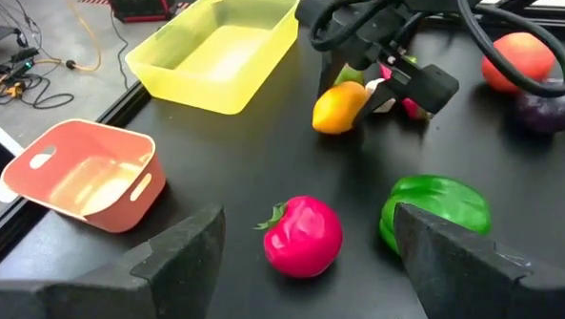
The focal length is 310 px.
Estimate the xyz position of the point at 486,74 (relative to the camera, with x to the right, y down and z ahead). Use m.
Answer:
(0.271, -0.112, 0.407)

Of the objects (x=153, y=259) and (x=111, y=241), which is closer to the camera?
(x=153, y=259)

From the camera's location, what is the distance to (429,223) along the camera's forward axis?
86mm

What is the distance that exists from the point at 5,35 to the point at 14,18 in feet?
1.324

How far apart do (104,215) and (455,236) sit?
304 mm

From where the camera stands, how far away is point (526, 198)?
31.2cm

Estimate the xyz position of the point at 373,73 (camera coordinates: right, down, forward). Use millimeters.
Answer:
(138, -132, 471)

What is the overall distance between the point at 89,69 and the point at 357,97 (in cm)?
244.0

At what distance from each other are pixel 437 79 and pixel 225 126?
0.266 metres

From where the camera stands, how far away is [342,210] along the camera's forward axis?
325mm

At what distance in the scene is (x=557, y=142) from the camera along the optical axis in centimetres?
35.3

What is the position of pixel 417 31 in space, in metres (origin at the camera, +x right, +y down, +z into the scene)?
(0.236, -0.223, 0.535)

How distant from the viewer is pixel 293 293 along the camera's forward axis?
275 millimetres

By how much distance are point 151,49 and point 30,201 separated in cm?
27.0

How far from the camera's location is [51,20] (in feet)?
9.297

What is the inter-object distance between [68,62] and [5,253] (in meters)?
2.461

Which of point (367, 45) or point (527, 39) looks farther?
point (527, 39)

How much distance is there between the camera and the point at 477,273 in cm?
6.5

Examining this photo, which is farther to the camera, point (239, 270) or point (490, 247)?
point (239, 270)

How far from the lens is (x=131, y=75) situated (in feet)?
6.866

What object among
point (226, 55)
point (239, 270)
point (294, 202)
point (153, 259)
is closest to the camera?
point (153, 259)

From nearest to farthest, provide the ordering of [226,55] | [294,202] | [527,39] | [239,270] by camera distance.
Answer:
[294,202], [239,270], [527,39], [226,55]

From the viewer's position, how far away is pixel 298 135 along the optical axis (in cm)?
40.2
